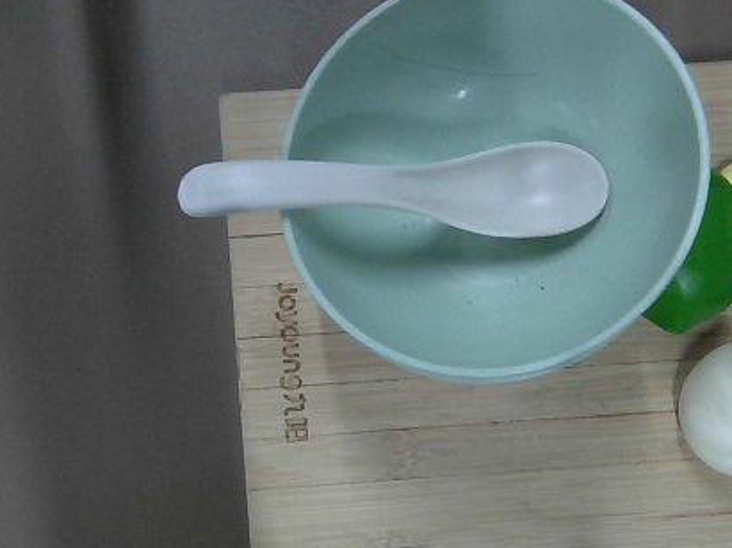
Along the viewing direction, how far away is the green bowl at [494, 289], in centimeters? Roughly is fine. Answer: 30 cm
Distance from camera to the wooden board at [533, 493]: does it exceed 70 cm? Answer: No
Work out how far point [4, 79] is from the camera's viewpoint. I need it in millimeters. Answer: 386 mm
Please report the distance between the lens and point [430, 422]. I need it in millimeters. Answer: 356 mm
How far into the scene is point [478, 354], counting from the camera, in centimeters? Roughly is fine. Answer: 26 cm
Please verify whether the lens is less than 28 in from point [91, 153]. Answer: Yes
